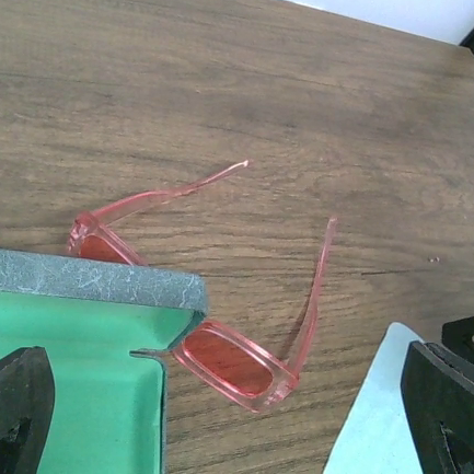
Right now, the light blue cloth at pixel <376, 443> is 20.7 centimetres from the gripper tips.
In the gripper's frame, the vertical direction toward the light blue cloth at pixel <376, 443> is down.
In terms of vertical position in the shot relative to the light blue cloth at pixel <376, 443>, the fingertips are further up.
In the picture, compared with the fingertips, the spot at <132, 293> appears higher.
